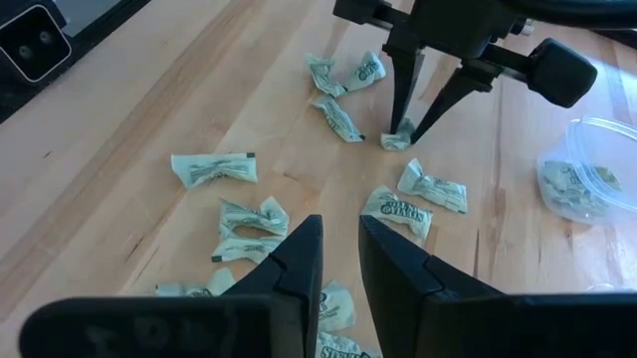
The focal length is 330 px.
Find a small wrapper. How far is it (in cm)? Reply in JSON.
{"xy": [445, 193], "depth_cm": 26.6}
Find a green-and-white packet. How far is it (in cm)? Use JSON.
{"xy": [339, 120], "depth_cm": 28.3}
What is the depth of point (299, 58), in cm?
32.1
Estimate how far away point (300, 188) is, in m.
0.251
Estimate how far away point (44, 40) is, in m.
0.233
